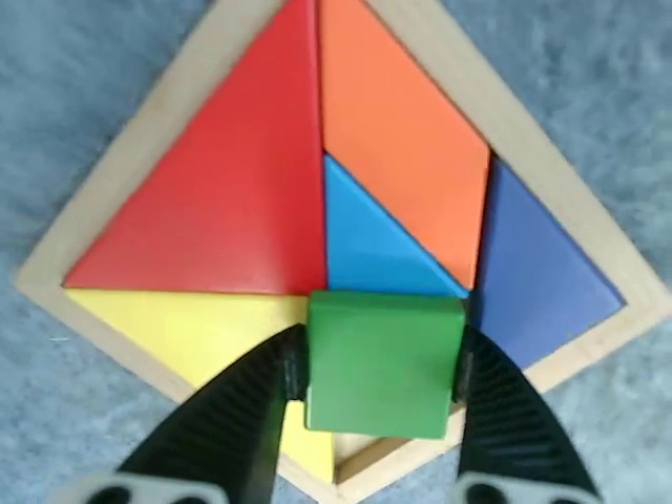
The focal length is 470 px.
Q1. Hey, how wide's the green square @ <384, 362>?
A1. 0.035m

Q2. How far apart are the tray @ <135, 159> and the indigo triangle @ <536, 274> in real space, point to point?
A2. 0.097m

